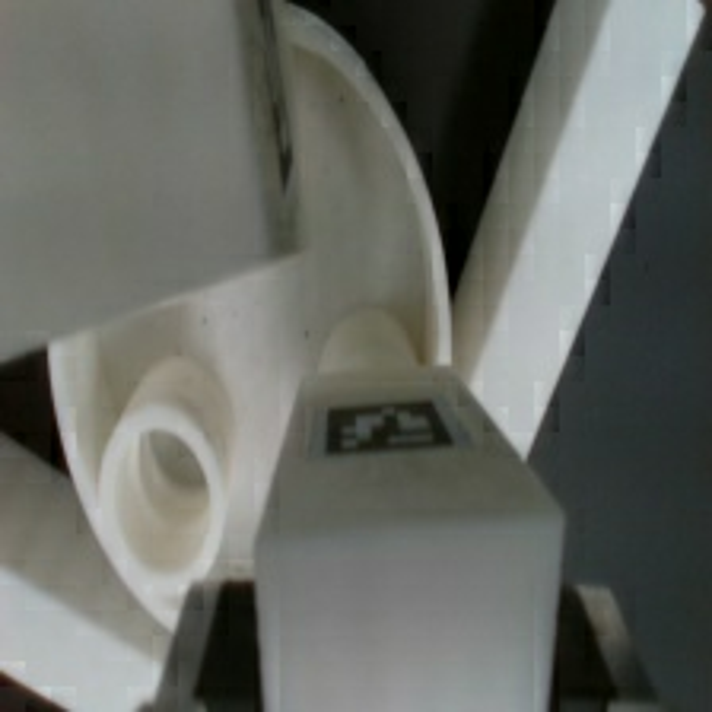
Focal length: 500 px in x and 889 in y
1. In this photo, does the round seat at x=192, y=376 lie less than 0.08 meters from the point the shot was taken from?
no
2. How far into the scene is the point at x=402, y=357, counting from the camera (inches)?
The camera is 5.5 inches from the point at x=402, y=357.
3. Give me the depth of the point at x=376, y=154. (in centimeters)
Its depth is about 13.6 centimeters.
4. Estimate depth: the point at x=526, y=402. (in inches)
5.2 inches, roughly.
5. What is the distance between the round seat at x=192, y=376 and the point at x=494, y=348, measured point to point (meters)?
About 0.085 meters.
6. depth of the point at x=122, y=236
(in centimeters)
Close to 6.2 centimeters.
